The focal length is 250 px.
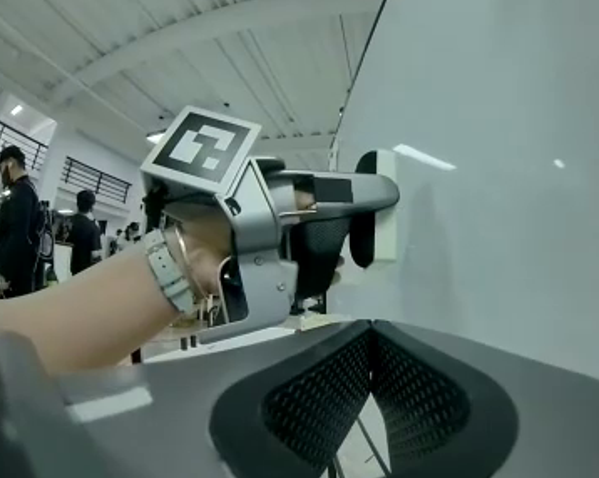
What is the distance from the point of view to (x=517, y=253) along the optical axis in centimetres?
10.9

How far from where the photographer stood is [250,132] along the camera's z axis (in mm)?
177

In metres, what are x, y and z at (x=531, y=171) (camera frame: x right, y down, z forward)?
(0.124, -0.035, 0.096)

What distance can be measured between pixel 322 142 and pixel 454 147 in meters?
3.012

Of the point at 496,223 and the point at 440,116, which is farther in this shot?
the point at 440,116

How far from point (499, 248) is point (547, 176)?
2.21 inches

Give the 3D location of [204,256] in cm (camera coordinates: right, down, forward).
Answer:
(-6.7, 1.3, 18.6)

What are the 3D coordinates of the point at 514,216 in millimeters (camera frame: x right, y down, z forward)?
(123, -10, 111)

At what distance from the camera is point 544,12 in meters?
0.061

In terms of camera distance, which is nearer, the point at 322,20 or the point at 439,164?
the point at 439,164

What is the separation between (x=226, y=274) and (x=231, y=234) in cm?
3.4

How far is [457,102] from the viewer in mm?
161

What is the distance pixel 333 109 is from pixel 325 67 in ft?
1.964

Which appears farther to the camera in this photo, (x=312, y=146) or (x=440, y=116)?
(x=312, y=146)

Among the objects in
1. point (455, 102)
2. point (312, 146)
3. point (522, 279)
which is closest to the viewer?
point (522, 279)

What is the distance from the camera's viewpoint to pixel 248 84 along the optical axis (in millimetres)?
2150

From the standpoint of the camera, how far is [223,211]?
0.157 meters

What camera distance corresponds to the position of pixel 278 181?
0.182 meters

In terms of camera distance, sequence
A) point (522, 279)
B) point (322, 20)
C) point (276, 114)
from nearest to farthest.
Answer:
1. point (522, 279)
2. point (322, 20)
3. point (276, 114)

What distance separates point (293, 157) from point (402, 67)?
323.9 centimetres

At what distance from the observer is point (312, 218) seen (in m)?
0.187

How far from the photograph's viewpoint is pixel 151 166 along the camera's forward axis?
161mm

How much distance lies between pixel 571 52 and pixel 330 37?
6.452 feet
